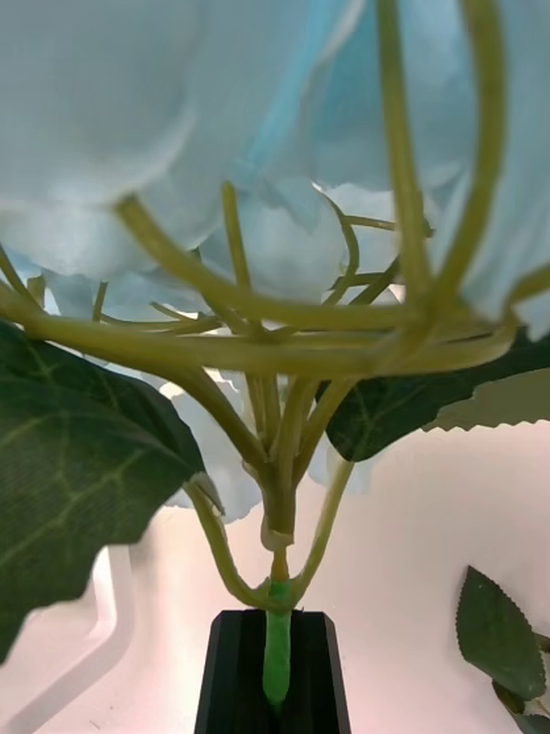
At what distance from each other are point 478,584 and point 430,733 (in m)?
0.10

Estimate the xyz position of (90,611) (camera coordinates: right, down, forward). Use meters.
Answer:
(-0.116, 0.154, 0.322)

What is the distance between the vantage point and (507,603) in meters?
0.31

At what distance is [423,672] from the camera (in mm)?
318

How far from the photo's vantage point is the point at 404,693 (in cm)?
31.9

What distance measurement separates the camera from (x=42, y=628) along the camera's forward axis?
0.31 meters

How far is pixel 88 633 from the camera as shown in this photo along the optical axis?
296 millimetres

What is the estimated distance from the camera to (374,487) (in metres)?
0.32

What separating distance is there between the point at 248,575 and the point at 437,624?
4.77 inches

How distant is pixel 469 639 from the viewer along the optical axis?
30.8cm

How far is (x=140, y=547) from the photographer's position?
341 millimetres

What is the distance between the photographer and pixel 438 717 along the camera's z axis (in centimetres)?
31.7

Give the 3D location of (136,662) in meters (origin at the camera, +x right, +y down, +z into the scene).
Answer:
(-0.093, 0.198, 0.343)

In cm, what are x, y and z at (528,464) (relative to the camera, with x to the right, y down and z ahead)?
(15.2, 5.9, 30.8)

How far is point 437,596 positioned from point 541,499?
8.7 cm

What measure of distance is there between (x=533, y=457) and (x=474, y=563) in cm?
7.4

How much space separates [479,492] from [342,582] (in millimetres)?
102

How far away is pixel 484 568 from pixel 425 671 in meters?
0.07
